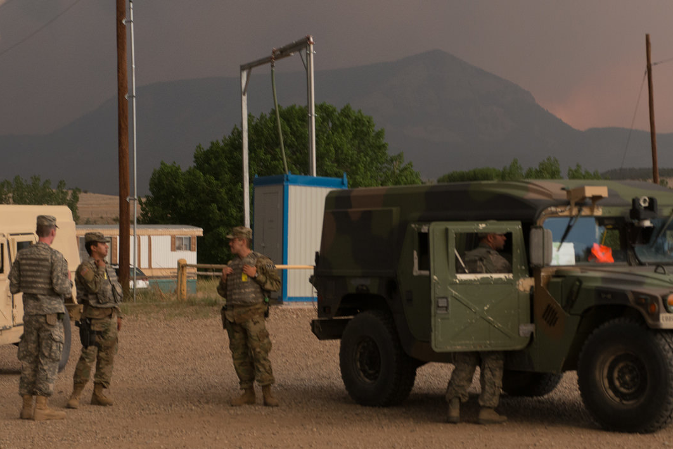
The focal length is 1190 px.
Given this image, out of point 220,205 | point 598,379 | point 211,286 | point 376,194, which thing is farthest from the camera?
point 220,205

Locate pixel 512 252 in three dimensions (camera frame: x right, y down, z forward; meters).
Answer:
(1.51, 0.24, 10.30)

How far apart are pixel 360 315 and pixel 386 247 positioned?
0.75 meters

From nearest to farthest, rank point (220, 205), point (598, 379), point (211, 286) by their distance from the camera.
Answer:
point (598, 379), point (211, 286), point (220, 205)

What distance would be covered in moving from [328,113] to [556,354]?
67.8 meters

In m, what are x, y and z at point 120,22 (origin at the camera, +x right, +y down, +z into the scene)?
(-5.17, -4.83, 28.08)

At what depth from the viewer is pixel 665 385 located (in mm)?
9156

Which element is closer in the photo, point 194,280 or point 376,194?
point 376,194

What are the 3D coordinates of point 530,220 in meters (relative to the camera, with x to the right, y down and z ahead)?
(1.66, -0.03, 10.29)

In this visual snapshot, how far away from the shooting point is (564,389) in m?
12.9

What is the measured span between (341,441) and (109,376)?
3134mm

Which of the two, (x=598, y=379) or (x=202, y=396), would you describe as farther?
(x=202, y=396)

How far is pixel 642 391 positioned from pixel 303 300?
1677 centimetres

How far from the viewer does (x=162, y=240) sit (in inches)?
2200

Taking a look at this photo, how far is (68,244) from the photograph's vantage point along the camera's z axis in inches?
608

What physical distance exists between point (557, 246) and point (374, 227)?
195cm

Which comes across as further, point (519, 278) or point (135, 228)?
point (135, 228)

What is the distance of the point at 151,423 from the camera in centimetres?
1045

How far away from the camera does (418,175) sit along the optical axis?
80.3m

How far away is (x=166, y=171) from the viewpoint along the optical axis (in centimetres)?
7720

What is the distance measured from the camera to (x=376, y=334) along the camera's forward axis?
1133 cm

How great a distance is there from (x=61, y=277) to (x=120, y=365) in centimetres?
524

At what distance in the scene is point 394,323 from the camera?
37.1ft
